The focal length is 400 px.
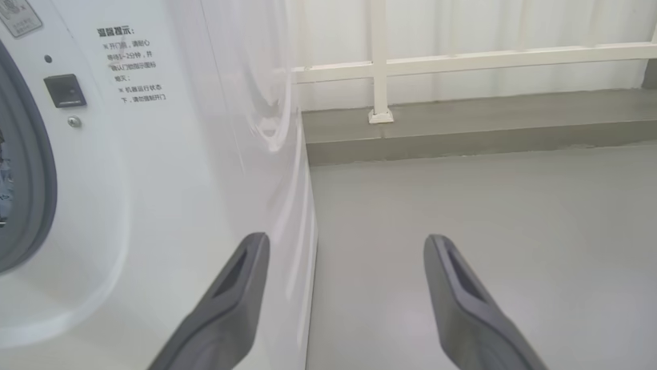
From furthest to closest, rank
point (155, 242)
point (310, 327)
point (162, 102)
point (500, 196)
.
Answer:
point (500, 196), point (310, 327), point (155, 242), point (162, 102)

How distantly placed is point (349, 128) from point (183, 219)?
2.962 ft

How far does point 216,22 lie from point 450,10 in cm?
97.0

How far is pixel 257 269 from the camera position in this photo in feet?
0.302

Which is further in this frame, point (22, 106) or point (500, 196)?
point (500, 196)

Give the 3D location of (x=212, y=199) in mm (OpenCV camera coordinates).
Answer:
(-87, 11, 293)

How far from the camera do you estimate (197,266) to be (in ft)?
1.066

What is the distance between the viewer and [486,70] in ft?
3.985

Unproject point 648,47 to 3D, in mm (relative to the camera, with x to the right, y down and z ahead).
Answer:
(900, -387, 1099)

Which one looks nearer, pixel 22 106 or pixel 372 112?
pixel 22 106

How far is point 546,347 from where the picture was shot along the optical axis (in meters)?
0.566

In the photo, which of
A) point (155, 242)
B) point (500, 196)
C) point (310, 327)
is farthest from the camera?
point (500, 196)

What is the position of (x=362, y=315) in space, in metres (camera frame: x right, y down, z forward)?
(0.056, 0.222, 0.658)

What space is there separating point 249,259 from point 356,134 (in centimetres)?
106.0

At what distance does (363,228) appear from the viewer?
34.14 inches

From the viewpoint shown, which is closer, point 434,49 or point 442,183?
point 442,183

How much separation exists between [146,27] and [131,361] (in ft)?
1.079

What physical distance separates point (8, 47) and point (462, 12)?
1.086 m

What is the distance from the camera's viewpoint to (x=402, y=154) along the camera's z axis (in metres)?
1.129

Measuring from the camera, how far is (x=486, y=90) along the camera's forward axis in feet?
4.087

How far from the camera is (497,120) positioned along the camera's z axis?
3.698 feet

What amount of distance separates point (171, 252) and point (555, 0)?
3.916 ft

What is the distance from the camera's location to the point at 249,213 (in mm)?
350
